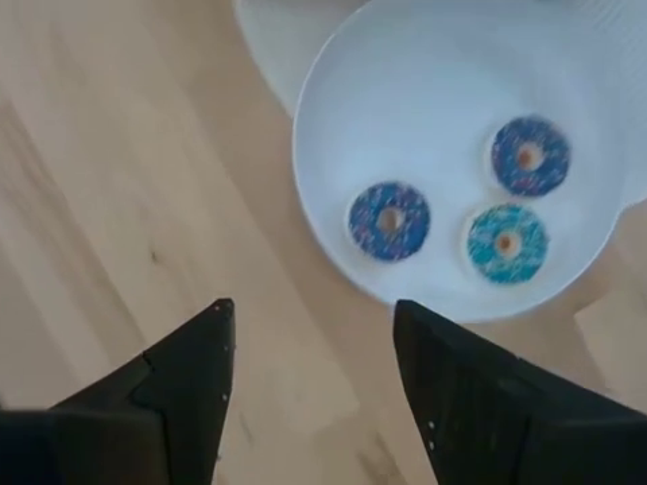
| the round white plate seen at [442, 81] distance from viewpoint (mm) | 274 |
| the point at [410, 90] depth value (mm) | 271 |
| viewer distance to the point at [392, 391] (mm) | 274 |
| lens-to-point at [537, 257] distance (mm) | 260 |
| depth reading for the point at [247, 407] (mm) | 262 |
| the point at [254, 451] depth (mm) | 263 |
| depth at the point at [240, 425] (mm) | 262 |
